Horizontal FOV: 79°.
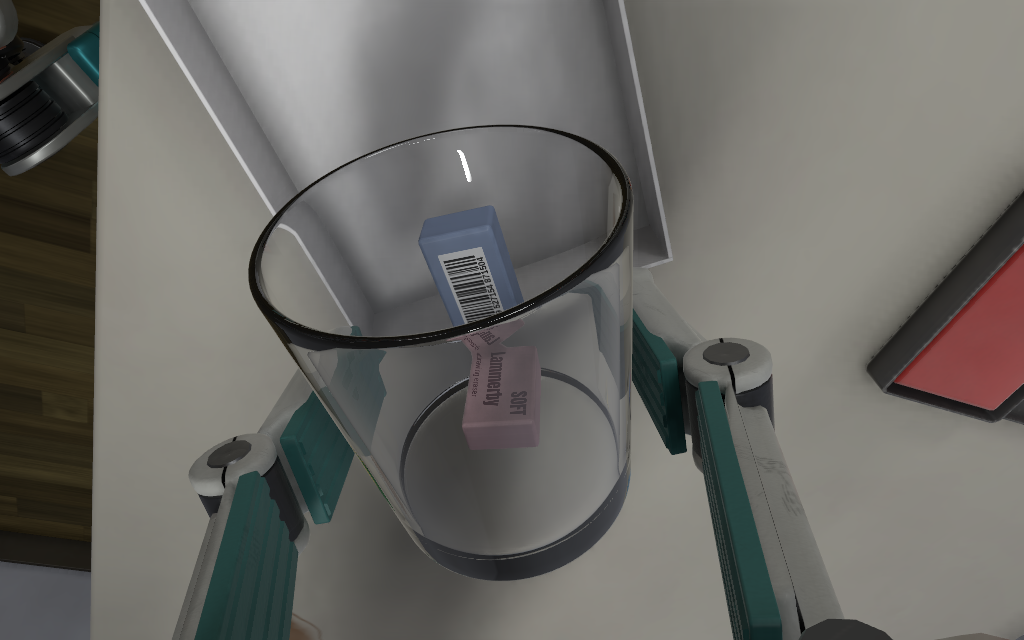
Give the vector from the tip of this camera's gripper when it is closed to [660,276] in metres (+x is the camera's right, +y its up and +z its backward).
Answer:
(0.066, 0.029, -0.076)

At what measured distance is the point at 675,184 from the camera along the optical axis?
0.225 meters

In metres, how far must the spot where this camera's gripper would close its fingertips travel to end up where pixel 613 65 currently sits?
0.103

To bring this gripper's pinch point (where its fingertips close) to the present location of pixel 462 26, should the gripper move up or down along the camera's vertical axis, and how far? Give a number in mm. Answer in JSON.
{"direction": "up", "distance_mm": 99}

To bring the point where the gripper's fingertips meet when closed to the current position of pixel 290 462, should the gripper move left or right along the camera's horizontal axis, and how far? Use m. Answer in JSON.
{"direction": "left", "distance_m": 0.041}

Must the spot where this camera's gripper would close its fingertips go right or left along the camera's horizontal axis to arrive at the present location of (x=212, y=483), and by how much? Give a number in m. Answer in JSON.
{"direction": "left", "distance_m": 0.051}

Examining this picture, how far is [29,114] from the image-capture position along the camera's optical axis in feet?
1.942

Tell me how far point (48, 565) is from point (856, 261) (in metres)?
2.027

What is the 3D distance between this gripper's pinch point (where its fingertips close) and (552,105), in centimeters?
8.9

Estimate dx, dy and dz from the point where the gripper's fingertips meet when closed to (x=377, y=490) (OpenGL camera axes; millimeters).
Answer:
(-60, -73, -137)

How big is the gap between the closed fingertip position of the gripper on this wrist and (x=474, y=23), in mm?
101

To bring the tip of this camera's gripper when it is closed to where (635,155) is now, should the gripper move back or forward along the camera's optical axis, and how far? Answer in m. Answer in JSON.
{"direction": "forward", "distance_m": 0.043}

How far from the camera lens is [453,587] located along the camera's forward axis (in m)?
0.365

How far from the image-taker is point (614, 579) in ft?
1.229

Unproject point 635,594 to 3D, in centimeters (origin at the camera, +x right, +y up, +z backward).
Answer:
(7.7, -17.0, -38.7)

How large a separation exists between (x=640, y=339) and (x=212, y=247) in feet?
0.531

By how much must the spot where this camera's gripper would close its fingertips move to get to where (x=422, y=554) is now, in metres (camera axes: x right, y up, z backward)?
(-0.042, -0.118, -0.171)

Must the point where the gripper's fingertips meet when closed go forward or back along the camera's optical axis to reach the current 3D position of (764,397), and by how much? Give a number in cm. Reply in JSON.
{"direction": "back", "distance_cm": 5.2}

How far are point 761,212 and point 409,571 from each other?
264mm

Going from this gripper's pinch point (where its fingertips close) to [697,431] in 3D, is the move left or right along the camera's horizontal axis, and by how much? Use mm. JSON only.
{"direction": "right", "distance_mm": 45}
